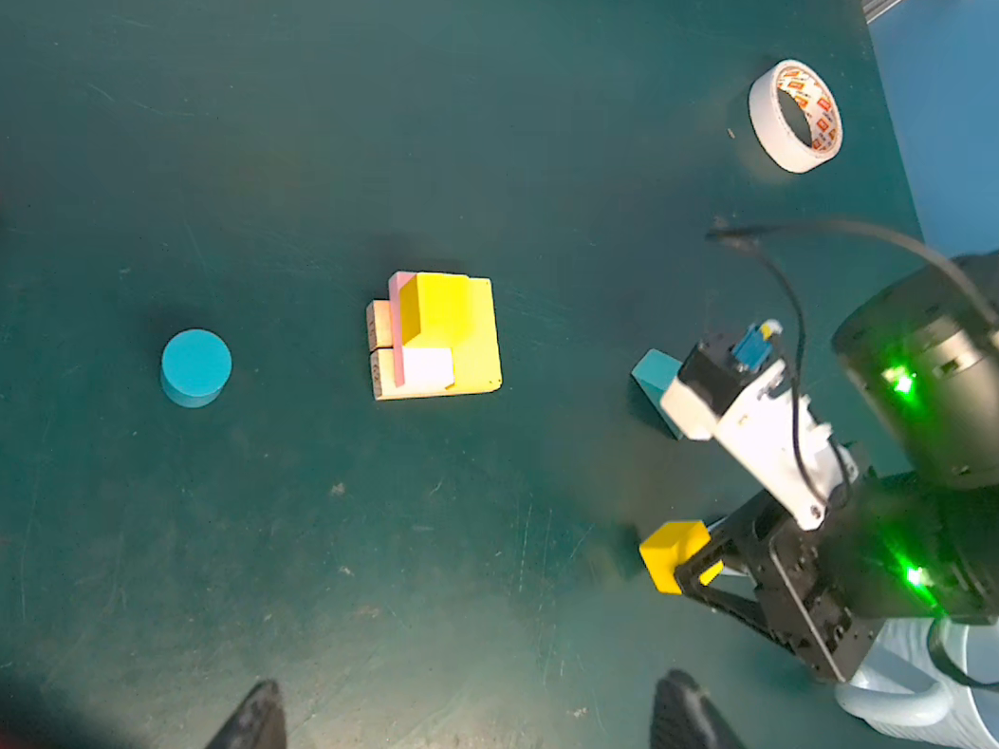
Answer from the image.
### which way does the white mug move in the image to get to the yellow cube at pixel (x=434, y=297), up or down?
Up

### Measured against the yellow cube at pixel (x=434, y=297), does the white mug sit left or right in the frame?
Right

### Based on the image, is the yellow cube at pixel (x=434, y=297) less than 9 centimeters across? Write 1 for yes and 0 for no.
1

